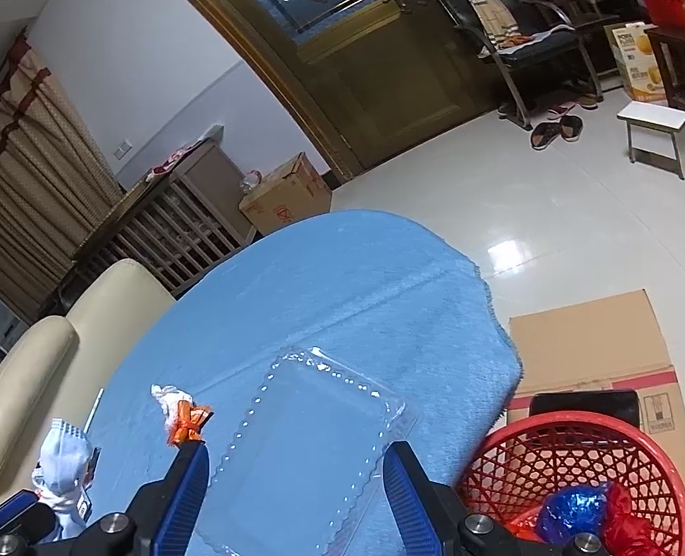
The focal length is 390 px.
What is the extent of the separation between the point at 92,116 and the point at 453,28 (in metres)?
2.60

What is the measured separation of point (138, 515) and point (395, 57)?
2.68 meters

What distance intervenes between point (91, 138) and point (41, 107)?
52.0 centimetres

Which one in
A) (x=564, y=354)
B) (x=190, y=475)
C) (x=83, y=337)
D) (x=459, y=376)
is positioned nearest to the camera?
(x=190, y=475)

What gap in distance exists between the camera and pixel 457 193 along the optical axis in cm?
181.9

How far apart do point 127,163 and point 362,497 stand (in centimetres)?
312.6

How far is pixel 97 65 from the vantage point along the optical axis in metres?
2.12

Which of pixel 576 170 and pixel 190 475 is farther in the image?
pixel 576 170

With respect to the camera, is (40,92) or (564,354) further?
(40,92)

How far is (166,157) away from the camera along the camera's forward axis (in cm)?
258.9

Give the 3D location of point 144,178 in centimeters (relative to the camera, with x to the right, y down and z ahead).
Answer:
(-121.9, -68.0, 219.7)

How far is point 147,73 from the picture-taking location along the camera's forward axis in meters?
2.22

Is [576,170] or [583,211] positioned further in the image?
[576,170]

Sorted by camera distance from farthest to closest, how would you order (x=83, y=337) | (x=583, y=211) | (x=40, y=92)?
1. (x=40, y=92)
2. (x=583, y=211)
3. (x=83, y=337)

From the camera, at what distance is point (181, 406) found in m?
0.46

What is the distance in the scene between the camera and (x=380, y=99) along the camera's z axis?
2.43 metres

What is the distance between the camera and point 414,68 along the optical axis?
7.502 feet

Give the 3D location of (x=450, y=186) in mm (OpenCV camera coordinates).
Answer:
(554, -475, 1901)

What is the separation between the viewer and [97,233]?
208.3 cm

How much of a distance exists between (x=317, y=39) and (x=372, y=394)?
260.9 cm

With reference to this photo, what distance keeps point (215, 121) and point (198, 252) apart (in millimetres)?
954

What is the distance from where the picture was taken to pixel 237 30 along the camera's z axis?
210.3 centimetres

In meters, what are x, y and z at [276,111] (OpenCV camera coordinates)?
(-0.405, -1.141, 2.439)
